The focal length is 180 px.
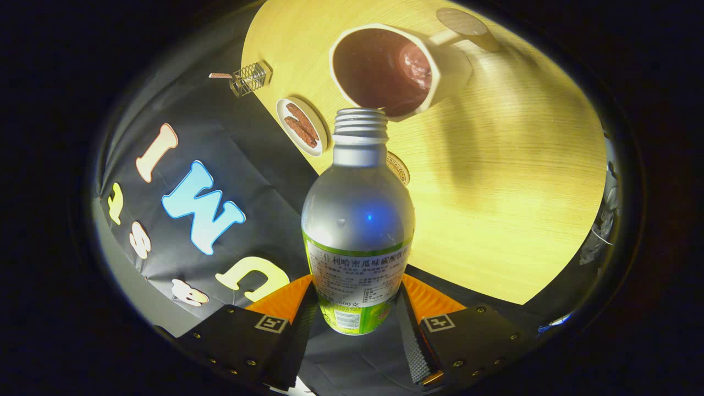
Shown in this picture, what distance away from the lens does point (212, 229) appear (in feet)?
1.874

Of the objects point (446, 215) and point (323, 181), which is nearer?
point (323, 181)

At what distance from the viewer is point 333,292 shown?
0.097 meters

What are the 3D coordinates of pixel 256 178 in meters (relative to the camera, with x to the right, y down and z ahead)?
(-0.404, -0.122, 0.631)

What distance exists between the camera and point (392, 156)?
327mm

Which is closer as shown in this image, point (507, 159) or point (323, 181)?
point (323, 181)

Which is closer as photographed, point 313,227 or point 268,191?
point 313,227

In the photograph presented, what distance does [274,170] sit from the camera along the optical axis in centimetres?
65.8

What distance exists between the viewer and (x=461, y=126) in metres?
0.185

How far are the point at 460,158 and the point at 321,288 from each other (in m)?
0.254

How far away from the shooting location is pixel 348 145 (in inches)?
3.17

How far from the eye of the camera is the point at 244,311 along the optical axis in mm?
66

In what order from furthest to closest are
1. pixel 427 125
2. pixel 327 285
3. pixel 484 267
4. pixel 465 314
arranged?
pixel 484 267 > pixel 427 125 > pixel 327 285 > pixel 465 314

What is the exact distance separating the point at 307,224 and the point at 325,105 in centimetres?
34.5

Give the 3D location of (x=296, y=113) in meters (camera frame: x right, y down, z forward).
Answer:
(-0.157, -0.271, 0.386)

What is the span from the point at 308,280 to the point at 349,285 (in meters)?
0.055

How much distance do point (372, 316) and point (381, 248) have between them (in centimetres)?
7.8

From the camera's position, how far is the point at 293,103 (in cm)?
33.1

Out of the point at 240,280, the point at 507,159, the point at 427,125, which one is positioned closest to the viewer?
the point at 507,159

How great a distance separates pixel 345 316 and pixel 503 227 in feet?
0.960

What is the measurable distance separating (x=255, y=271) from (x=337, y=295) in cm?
77.4

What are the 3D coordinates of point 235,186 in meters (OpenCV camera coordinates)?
(-0.487, -0.087, 0.599)

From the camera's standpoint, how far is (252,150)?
0.606 meters
